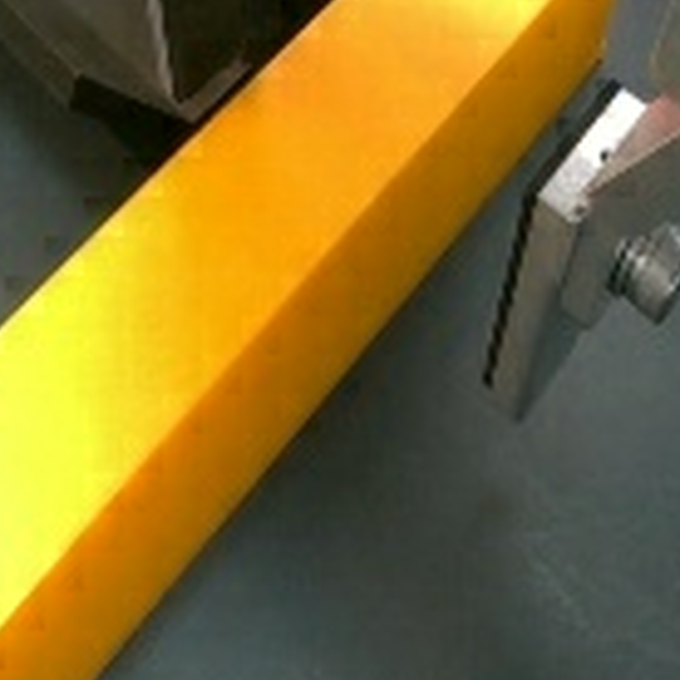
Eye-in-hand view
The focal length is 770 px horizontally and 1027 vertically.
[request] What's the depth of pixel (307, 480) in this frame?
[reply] I'd estimate 17 cm.
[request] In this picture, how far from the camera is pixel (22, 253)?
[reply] About 20 cm.
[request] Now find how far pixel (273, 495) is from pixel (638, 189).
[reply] About 9 cm.
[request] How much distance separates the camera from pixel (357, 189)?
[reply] Estimated at 15 cm.
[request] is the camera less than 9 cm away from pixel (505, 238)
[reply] No
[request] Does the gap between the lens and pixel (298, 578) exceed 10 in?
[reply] No
